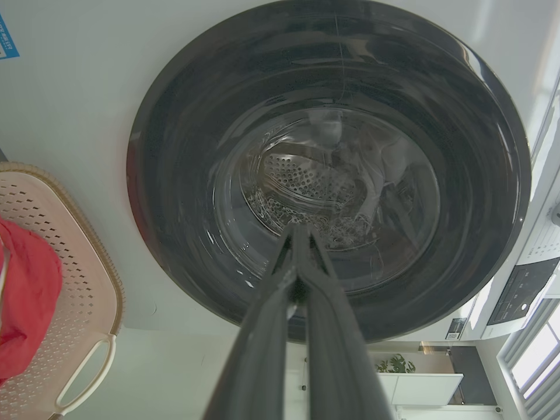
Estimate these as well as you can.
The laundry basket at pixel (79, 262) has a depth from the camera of 42.6 cm.
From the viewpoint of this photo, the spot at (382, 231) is 40.0 cm away.
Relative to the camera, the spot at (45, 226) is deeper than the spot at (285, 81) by 10.1 cm.
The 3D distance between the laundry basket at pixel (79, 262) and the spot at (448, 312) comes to 54.3 cm.
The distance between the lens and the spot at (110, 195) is 41.5 cm.
